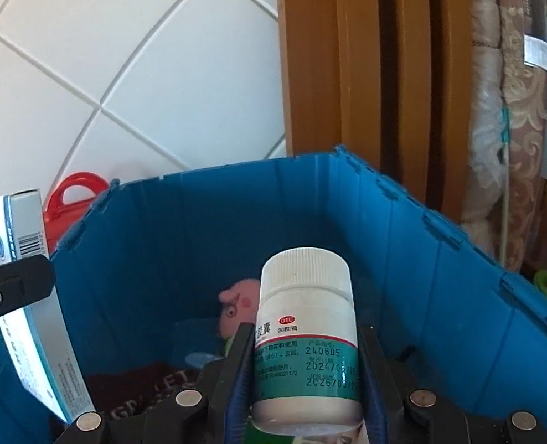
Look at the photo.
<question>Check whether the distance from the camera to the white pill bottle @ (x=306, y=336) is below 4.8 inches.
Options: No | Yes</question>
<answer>Yes</answer>
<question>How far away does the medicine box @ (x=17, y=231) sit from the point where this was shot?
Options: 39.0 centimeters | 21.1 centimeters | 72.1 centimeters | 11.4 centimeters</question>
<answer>11.4 centimeters</answer>
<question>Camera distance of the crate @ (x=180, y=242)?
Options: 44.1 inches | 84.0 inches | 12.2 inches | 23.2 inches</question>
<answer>23.2 inches</answer>
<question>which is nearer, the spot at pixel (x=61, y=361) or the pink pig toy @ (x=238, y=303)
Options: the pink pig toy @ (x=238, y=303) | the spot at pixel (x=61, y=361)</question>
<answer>the spot at pixel (x=61, y=361)</answer>
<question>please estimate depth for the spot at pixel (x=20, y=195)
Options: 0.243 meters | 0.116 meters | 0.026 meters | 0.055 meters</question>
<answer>0.116 meters</answer>
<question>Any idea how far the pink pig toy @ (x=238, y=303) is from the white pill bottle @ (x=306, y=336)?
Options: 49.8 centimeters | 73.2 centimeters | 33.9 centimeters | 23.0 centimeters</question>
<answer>49.8 centimeters</answer>
